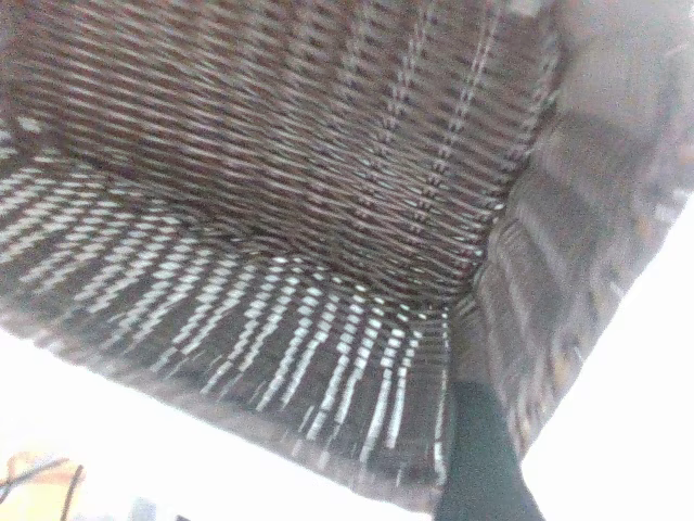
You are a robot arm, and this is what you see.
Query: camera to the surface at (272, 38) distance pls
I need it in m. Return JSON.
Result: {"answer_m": 0.289}
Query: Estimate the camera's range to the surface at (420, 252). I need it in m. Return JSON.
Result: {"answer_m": 0.302}
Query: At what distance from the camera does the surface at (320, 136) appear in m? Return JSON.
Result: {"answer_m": 0.298}
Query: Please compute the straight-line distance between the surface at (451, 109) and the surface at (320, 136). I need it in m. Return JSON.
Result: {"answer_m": 0.060}
